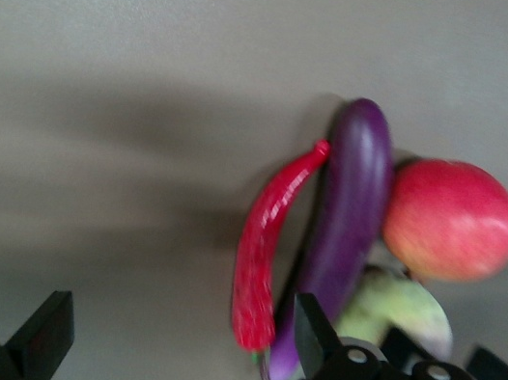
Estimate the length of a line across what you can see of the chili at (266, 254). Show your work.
Physical span ≈ 14.5 cm
Opposite edges: (239, 345), (295, 158)
Apparent span = sqrt((295 - 239)^2 + (345 - 158)^2) = 195 px
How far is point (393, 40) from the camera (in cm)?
24.3
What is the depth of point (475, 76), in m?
0.262
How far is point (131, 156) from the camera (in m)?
0.234
